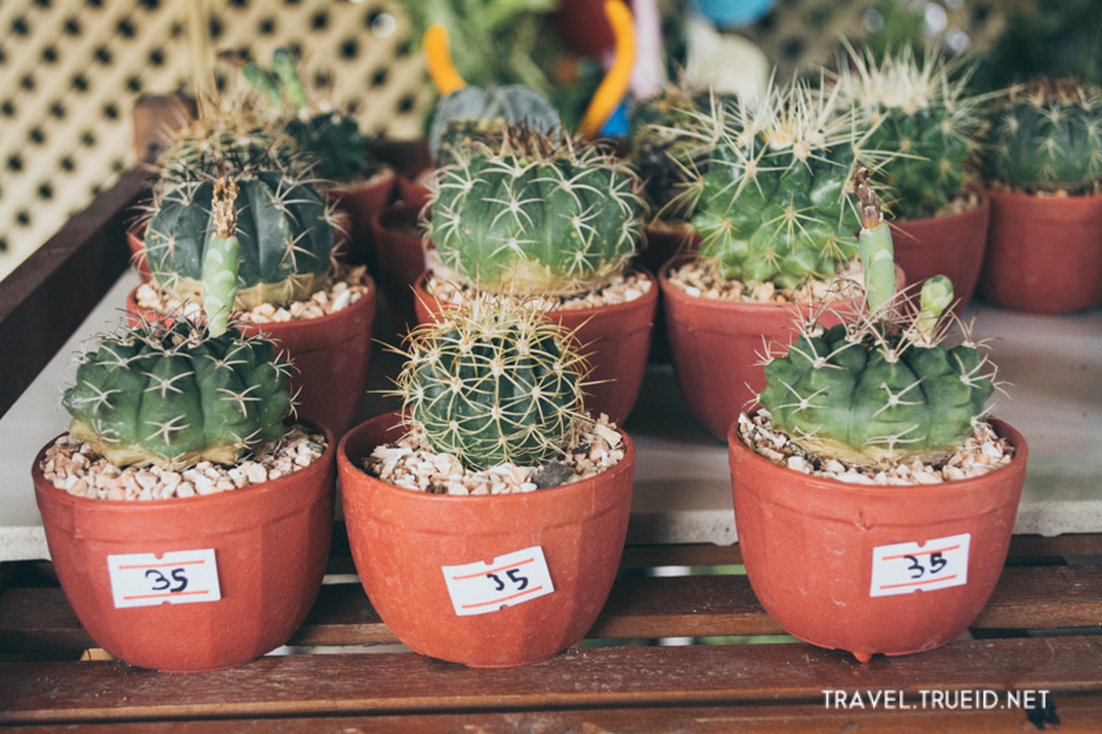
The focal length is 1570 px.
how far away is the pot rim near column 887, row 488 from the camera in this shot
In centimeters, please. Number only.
32.6
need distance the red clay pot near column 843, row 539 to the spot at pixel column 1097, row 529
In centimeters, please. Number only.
9.5
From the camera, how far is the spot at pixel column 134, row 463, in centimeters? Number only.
33.9
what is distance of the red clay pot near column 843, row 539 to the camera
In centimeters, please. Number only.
33.2
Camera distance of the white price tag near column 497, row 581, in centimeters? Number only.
33.2
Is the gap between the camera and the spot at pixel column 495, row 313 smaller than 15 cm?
nope
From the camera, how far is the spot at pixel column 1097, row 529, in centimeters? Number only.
39.1
